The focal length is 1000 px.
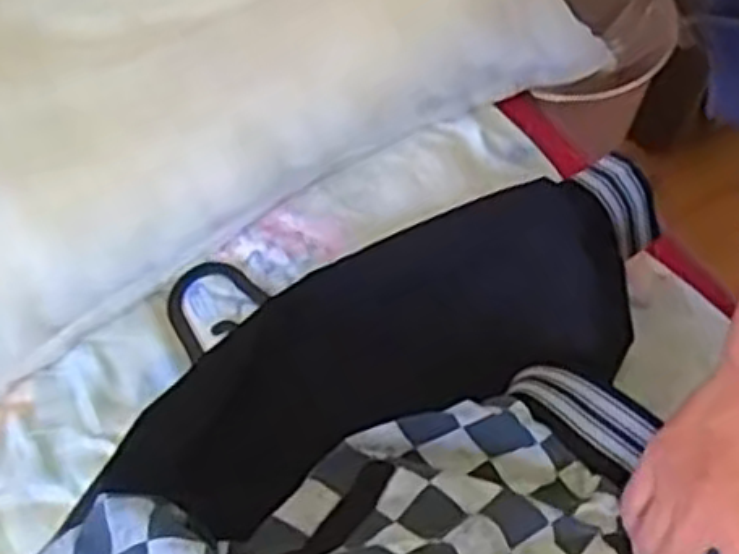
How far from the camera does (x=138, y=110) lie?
682 mm

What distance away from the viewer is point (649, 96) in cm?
118.2

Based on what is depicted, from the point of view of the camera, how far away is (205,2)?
2.452 ft

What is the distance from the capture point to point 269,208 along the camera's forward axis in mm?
708

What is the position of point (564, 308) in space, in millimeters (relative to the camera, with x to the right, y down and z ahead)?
(127, 21, 657)

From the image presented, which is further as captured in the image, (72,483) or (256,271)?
(256,271)

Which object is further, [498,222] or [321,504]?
[498,222]

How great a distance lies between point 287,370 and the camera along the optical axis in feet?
2.103

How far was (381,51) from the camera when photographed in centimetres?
73.8

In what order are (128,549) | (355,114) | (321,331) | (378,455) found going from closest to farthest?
(128,549), (378,455), (321,331), (355,114)

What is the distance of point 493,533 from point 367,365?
154mm

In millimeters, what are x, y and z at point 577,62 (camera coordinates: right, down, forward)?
(170, -177, 829)

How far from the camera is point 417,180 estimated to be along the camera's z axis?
749mm

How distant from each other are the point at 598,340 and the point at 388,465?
17.7cm

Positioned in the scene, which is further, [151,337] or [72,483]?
[151,337]

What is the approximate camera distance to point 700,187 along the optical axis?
1.310 meters

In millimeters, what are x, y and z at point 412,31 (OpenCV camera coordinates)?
(32, -185, 754)

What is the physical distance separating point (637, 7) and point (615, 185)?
1.871 ft

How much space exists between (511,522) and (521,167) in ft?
1.012

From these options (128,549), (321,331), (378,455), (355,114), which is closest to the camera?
(128,549)

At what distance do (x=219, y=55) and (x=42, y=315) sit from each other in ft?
0.737

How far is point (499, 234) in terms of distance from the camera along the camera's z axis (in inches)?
26.10

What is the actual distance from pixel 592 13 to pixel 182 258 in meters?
0.683
